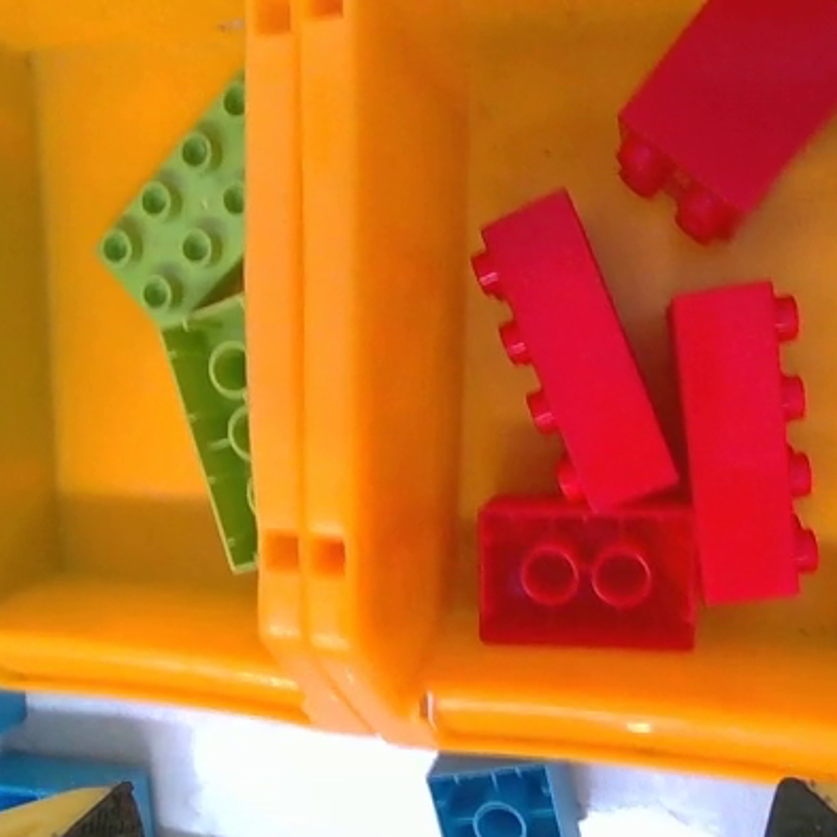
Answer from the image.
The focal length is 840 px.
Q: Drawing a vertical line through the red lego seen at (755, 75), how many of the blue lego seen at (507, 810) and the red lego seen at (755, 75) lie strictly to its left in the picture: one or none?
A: one
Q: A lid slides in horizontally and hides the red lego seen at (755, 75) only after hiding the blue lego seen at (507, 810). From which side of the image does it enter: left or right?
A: left
